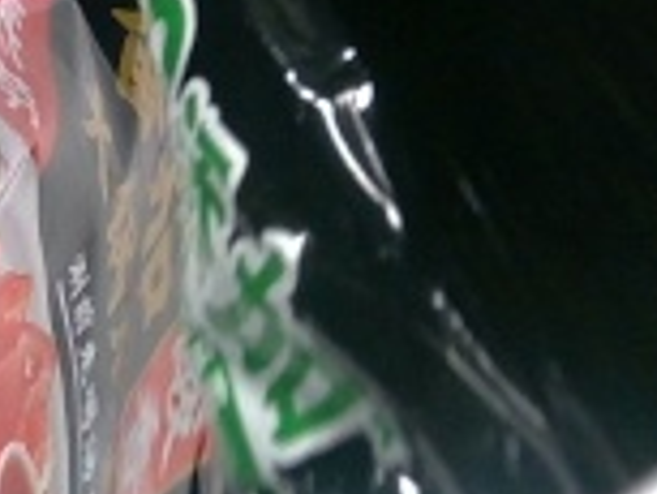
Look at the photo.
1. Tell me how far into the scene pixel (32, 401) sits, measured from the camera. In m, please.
0.150 m
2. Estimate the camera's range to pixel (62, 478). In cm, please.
13.6 cm
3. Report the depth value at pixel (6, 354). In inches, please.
6.4 in
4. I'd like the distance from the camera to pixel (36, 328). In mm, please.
155 mm
